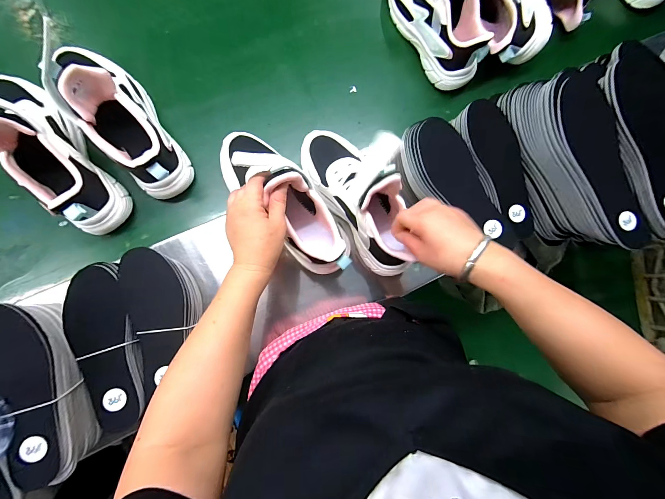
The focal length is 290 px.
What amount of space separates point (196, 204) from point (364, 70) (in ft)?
1.228

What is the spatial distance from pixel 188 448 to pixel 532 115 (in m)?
0.594

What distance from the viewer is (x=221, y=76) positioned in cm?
48.2

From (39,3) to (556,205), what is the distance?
0.858 meters

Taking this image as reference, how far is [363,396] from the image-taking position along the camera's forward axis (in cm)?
20.2

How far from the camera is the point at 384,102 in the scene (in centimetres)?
53.0

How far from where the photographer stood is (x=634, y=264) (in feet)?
4.251

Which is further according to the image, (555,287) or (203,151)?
(203,151)

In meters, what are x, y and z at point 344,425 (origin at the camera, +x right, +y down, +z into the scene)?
(0.007, 0.108, 0.180)

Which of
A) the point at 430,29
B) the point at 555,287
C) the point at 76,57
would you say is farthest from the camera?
the point at 430,29

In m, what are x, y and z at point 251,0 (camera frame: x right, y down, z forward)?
(-0.137, -0.422, 0.496)

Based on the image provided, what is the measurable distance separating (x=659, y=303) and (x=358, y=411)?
1699 millimetres

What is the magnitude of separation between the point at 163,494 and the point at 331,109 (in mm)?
532

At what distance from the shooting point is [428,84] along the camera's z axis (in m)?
0.543

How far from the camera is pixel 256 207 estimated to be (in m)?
0.319

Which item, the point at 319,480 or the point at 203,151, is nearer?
the point at 319,480

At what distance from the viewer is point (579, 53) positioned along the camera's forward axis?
692mm

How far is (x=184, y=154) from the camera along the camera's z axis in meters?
0.458

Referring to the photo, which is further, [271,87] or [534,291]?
[271,87]

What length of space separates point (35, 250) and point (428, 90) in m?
0.693

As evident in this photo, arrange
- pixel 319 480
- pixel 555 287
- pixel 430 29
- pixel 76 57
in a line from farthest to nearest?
pixel 430 29 → pixel 76 57 → pixel 555 287 → pixel 319 480

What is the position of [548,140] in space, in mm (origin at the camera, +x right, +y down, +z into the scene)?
(316, -160, 431)

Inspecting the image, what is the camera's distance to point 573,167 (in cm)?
41.5
